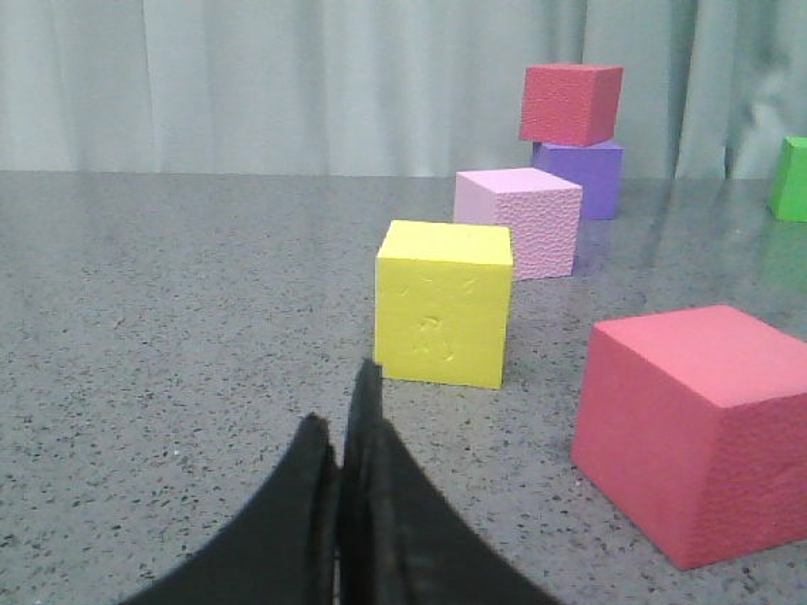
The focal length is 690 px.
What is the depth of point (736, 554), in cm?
22.3
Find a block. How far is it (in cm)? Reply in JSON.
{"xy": [691, 436], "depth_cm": 20.9}
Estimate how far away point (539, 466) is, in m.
0.268
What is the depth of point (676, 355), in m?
0.225
